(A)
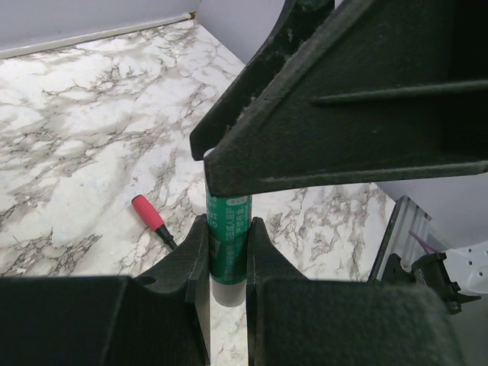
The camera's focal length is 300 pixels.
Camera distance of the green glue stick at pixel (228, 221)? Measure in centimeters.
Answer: 11.9
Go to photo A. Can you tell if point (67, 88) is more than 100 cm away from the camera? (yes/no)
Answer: no
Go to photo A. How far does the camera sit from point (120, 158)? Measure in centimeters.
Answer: 47.1
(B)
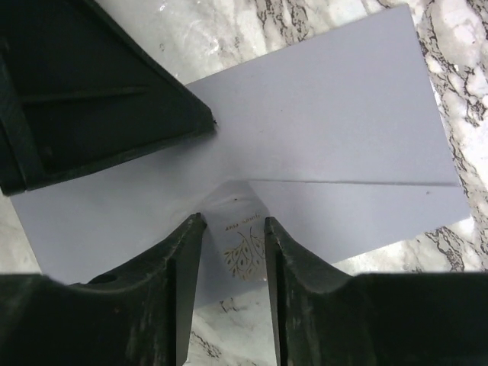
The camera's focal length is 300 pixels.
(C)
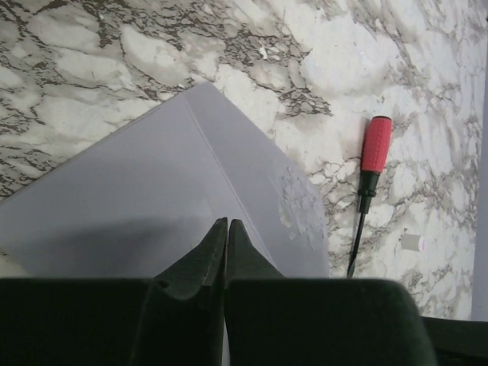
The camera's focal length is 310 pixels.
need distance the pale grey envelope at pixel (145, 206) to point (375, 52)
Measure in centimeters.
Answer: 29.5
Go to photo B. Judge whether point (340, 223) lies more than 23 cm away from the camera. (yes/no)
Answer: no
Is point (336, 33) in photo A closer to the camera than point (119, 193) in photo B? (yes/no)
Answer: yes
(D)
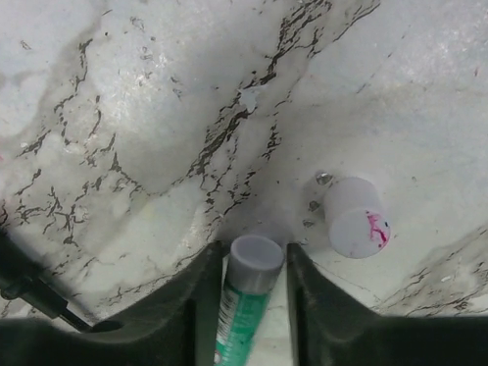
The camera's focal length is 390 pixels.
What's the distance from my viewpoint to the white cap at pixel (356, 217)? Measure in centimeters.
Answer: 11.7
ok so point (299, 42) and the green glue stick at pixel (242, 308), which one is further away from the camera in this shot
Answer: green glue stick at pixel (242, 308)
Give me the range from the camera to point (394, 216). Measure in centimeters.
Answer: 13.8
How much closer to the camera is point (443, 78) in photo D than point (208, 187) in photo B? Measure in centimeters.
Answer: 3.8
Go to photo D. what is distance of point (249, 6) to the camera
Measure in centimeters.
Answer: 11.2
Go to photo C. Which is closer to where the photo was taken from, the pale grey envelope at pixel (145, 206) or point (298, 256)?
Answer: pale grey envelope at pixel (145, 206)
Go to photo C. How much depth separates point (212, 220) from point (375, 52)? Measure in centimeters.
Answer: 13.9
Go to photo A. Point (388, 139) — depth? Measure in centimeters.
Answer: 8.8
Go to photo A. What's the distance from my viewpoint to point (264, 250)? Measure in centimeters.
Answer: 9.9
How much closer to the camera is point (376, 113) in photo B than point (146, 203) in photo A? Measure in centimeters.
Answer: 27.7
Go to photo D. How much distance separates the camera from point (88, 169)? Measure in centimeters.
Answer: 14.2
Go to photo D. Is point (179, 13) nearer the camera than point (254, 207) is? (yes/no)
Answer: yes
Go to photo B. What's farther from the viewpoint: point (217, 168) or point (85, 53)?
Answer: point (217, 168)
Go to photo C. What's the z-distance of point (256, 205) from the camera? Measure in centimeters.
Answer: 21.7
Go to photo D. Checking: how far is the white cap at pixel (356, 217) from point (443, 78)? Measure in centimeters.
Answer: 5.0
